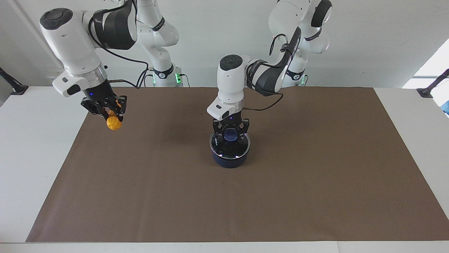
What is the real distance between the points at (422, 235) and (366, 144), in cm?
39.5
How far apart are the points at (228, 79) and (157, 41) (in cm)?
67.5
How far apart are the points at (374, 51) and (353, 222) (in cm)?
160.1
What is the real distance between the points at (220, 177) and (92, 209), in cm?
51.3
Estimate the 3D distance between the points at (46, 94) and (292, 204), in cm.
138.4
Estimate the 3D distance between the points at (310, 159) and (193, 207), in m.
0.56
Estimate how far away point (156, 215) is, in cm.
82.4
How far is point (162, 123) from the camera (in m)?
1.08
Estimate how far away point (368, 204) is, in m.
0.86
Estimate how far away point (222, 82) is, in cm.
65.2
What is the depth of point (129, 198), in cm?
86.2
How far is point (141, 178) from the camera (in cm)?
91.5
